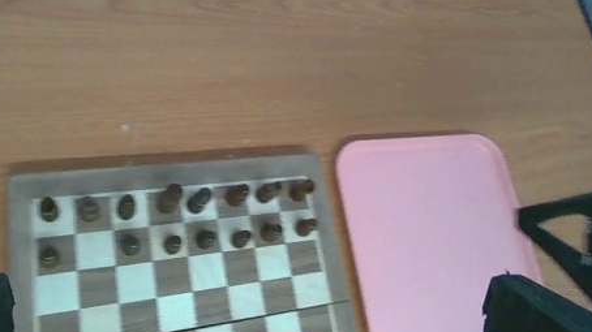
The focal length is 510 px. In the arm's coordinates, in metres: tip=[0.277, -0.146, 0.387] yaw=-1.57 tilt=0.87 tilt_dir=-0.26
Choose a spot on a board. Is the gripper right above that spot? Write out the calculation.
Board: at (141, 330)
Where the gripper would land: (120, 327)
Error right in the image ≈ 0.017 m
Error up in the image ≈ -0.002 m
Image right, in the arm's axes = (cos(yaw), sin(yaw)) = (cos(-1.57), sin(-1.57)) = (0.001, -1.000)
Image up, in the arm's axes = (-sin(yaw), cos(yaw)) = (1.000, 0.001)
Move = error right × image right + error up × image up = 0.017 × (0.001, -1.000) + (-0.002) × (1.000, 0.001) = (-0.002, -0.017) m
Goal = tip + move = (0.277, -0.146) + (-0.002, -0.017) = (0.275, -0.163) m
Length of the move = √((-0.002)² + (-0.017)²) = 0.017 m
Lined up (within 0.02 m)? 0.017 < 0.02, so yes
